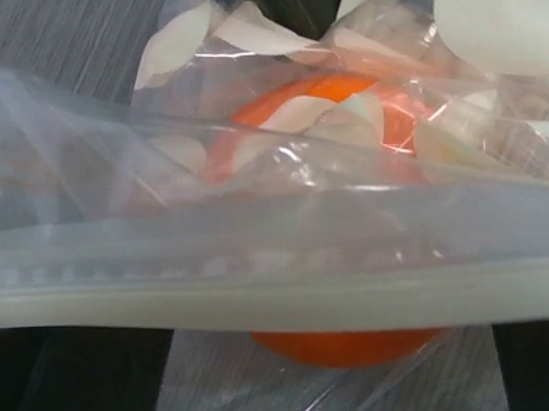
[INFO] deeper object, the spot at pixel (29,118) vs the spot at pixel (459,385): The spot at pixel (29,118)
[INFO] deeper object, the spot at pixel (215,385) vs the spot at pixel (40,8): The spot at pixel (40,8)
[INFO] deeper object, the spot at pixel (197,342) vs the spot at pixel (28,104): The spot at pixel (28,104)
[INFO] range the spot at pixel (215,385) to the spot at pixel (67,147): 10.7 cm
[INFO] the spot at pixel (67,147) depth: 22.1 cm
